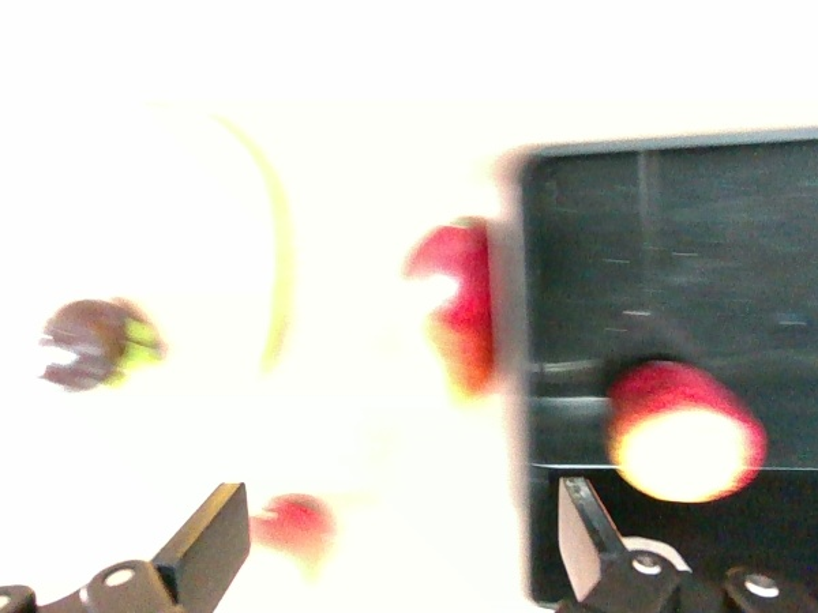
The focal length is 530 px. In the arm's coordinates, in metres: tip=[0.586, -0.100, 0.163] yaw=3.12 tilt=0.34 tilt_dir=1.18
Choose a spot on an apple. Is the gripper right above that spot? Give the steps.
Apple: pixel (686, 442)
Going straight down, the gripper lands at: (448, 324)
Error right in the picture ≈ 0.125 m
Error up in the picture ≈ -0.058 m
Picture right, in the arm's axes = (cos(yaw), sin(yaw)) = (cos(3.12), sin(3.12)) = (-1.000, 0.022)
Picture up, in the arm's axes = (-sin(yaw), cos(yaw)) = (-0.022, -1.000)
Move = error right × picture right + error up × picture up = 0.125 × (-1.000, 0.022) + (-0.058) × (-0.022, -1.000) = (-0.124, 0.061) m
New position = tip + move = (0.586, -0.100) + (-0.124, 0.061) = (0.462, -0.039) m
Distance to move = √((-0.124)² + 0.061²) = 0.138 m
Lined up (within 0.02 m)? 0.138 ≥ 0.02, so no
